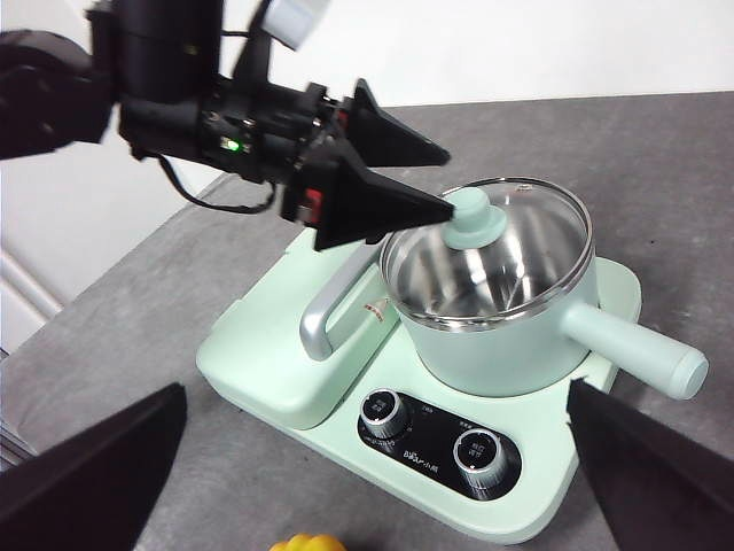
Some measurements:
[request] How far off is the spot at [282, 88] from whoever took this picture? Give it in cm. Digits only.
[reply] 32.2
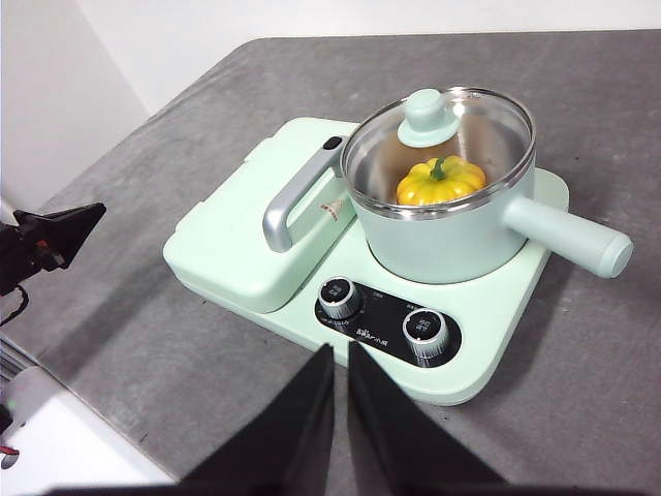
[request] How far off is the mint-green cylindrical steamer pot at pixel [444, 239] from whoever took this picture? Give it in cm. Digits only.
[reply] 35.3
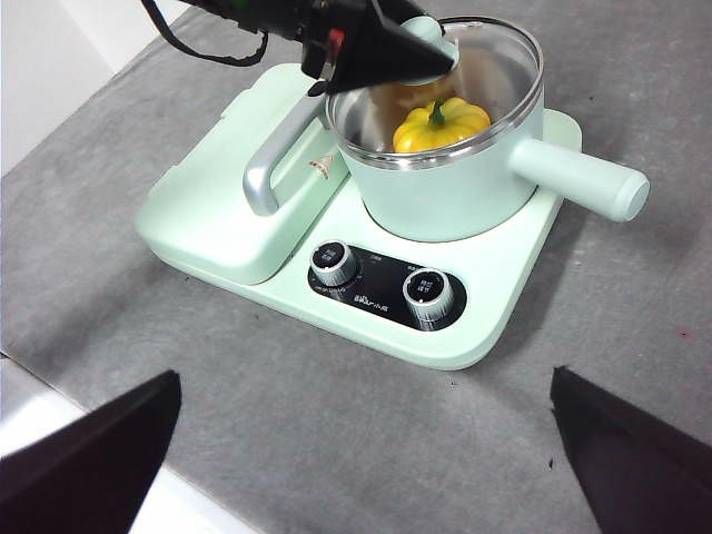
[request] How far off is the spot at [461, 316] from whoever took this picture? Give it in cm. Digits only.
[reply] 34.6
